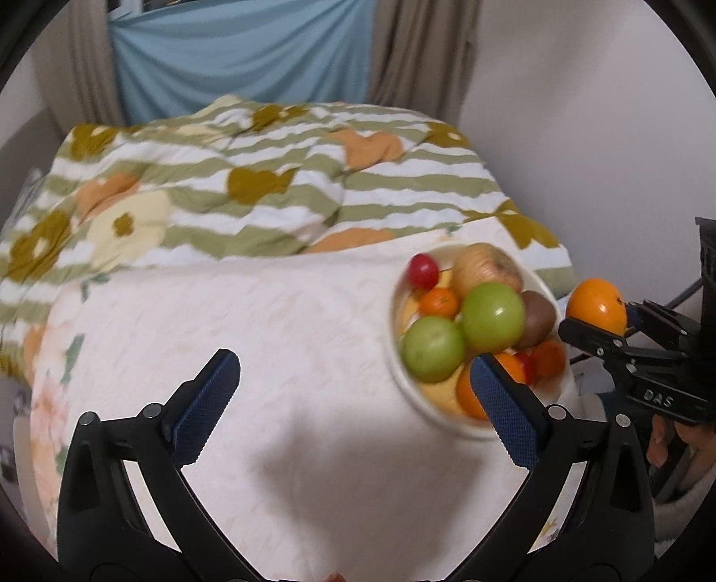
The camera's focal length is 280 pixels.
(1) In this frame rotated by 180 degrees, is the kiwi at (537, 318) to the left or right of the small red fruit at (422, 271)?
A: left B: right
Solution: A
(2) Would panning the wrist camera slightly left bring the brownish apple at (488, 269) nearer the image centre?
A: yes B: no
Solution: B
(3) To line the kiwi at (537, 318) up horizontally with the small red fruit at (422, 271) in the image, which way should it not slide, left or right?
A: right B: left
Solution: A
